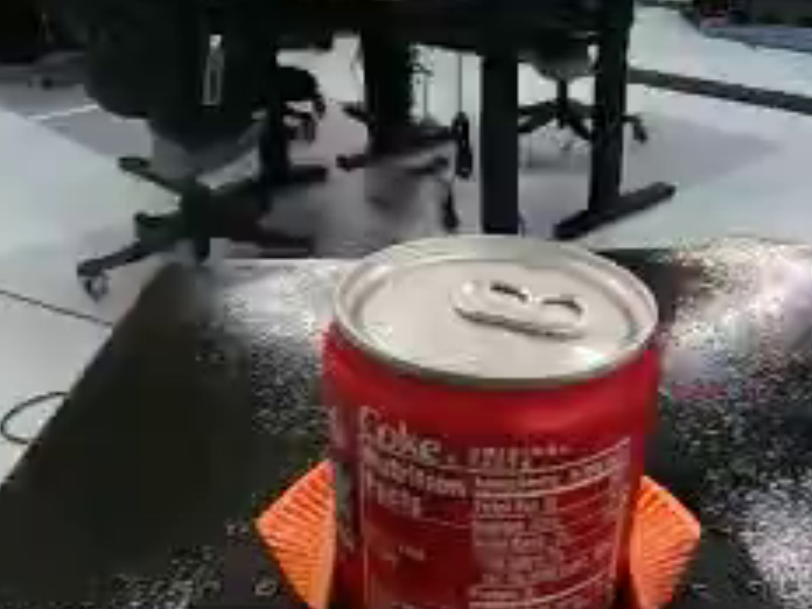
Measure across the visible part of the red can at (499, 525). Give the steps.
Actual size ≈ 5.0 cm
Endpoints: (337, 525), (628, 525)
Apparent size = 628 − 337 = 291 px
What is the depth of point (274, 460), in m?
0.327
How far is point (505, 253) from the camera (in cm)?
15.7
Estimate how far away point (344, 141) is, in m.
3.436
